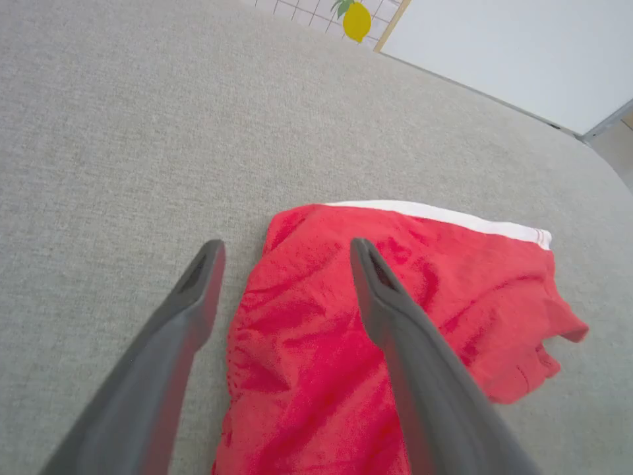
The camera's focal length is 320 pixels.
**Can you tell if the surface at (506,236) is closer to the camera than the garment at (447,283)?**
no

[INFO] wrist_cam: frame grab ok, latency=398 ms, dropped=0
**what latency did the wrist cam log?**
398 ms

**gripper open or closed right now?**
It's open, with a clear gap between the two fingers.

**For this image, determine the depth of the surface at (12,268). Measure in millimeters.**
136

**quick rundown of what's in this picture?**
A crumpled red cloth with a white strip along one edge lies on a grey speckled surface, with two dark gripper fingers over it and a white panel and a grid with a yellow fruit shape at the top.

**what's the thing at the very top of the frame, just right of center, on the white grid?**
It's a yellow lemon-like shape with a green leaf on top.

